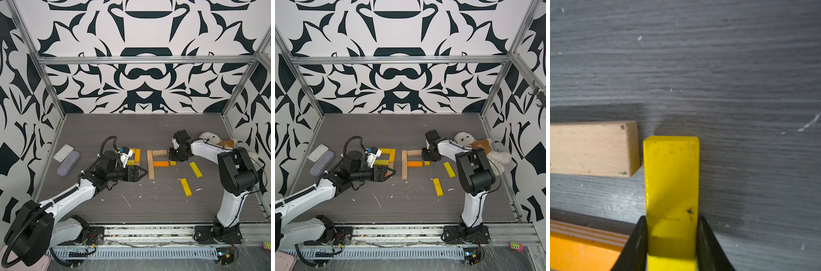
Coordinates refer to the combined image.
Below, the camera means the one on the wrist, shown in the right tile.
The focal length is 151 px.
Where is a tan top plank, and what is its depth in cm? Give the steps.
Position in the image: (570, 149)
Edges: (570, 123), (572, 174)
Size in pixels = sqrt((572 - 570)^2 + (174 - 123)^2) = 51 px
Physical size ≈ 3.0 cm
Distance from the camera = focal length * physical size / size in pixels = 151 * 3.0 / 51 = 8.9 cm
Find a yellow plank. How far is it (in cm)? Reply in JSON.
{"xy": [672, 182], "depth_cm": 7.9}
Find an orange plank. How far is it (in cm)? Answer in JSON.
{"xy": [570, 243], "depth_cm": 10.7}
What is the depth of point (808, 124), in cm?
7.8
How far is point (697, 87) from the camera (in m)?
0.086
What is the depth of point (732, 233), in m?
0.095
